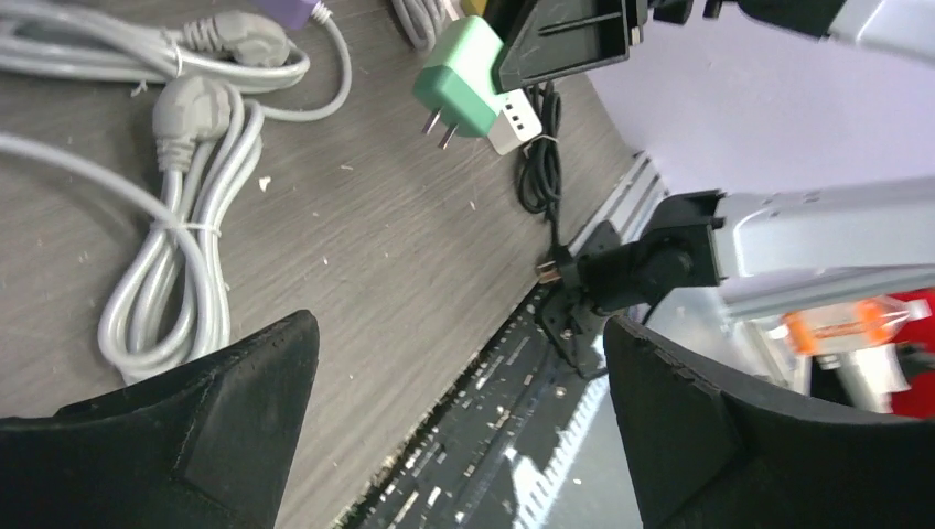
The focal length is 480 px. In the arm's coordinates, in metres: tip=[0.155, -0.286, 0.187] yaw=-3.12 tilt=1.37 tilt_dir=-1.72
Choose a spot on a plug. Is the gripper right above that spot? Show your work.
Plug: at (455, 90)
Going straight down, the gripper lands at: (258, 395)
Gap right in the image ≈ 0.016 m
Gap up in the image ≈ 0.127 m
Image right, in the arm's axes = (cos(yaw), sin(yaw)) = (cos(-3.12), sin(-3.12)) = (-1.000, -0.022)
Image up, in the arm's axes = (-sin(yaw), cos(yaw)) = (0.022, -1.000)
Move = gap right × image right + gap up × image up = 0.016 × (-1.000, -0.022) + 0.127 × (0.022, -1.000) = (-0.013, -0.127) m
Target = tip + move = (0.155, -0.286) + (-0.013, -0.127) = (0.142, -0.413) m
Distance to move = √((-0.013)² + (-0.127)²) = 0.128 m
Lined up (within 0.02 m)? 0.128 ≥ 0.02, so no
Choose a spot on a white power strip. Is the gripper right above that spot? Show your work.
White power strip: at (517, 126)
Going straight down, the gripper lands at: (258, 395)
Gap right in the image ≈ 0.189 m
Gap up in the image ≈ 0.280 m
Image right, in the arm's axes = (cos(yaw), sin(yaw)) = (cos(-3.12), sin(-3.12)) = (-1.000, -0.022)
Image up, in the arm's axes = (-sin(yaw), cos(yaw)) = (0.022, -1.000)
Move = gap right × image right + gap up × image up = 0.189 × (-1.000, -0.022) + 0.280 × (0.022, -1.000) = (-0.183, -0.284) m
Target = tip + move = (0.155, -0.286) + (-0.183, -0.284) = (-0.028, -0.570) m
Distance to move = √((-0.183)² + (-0.284)²) = 0.338 m
Lined up (within 0.02 m)? 0.338 ≥ 0.02, so no
